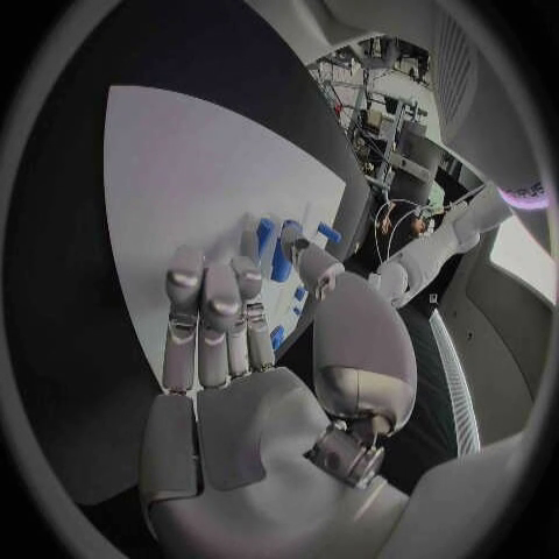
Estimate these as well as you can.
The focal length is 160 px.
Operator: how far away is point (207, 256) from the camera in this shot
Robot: 133 mm
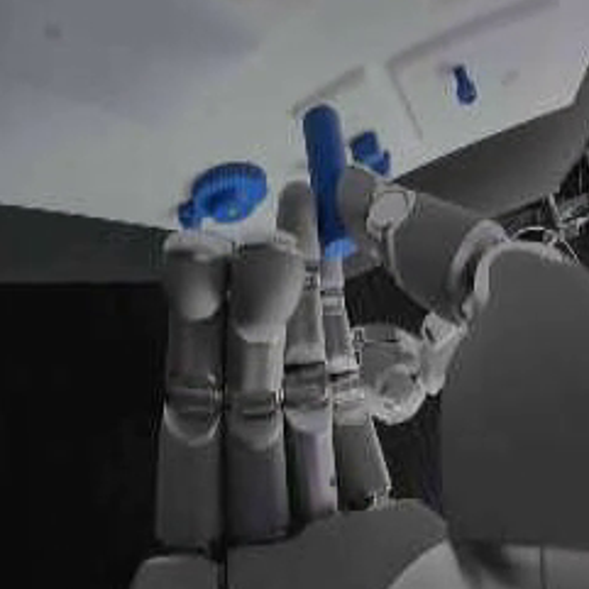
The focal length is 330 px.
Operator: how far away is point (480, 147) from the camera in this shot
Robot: 312 mm
